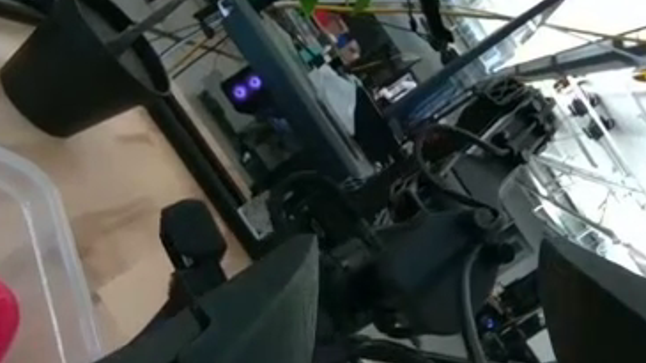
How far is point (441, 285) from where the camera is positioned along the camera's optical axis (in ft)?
0.98

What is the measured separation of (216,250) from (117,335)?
149 mm

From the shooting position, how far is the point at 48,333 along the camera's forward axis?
0.37 meters

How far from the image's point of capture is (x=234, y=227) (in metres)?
0.77

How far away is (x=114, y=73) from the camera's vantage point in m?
0.47

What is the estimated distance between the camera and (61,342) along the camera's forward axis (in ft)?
1.19

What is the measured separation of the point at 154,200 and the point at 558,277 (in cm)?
57.3

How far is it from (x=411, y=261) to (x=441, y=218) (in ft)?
0.09

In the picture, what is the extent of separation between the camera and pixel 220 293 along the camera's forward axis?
0.259ft

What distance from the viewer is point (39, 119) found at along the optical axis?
1.654 feet

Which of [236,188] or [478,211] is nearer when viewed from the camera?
[478,211]

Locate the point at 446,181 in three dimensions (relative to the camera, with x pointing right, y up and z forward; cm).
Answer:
(8.6, 0.0, 39.1)

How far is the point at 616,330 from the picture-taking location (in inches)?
2.94

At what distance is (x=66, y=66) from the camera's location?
47.1 cm

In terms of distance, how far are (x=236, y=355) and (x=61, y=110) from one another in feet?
1.60

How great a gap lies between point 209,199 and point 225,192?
22 millimetres

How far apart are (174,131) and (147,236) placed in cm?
22.4

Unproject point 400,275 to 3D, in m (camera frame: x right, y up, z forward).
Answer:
(0.042, -0.050, 0.305)

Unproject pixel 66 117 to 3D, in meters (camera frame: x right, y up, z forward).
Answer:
(-0.216, 0.055, 0.505)

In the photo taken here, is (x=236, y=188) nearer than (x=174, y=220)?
No
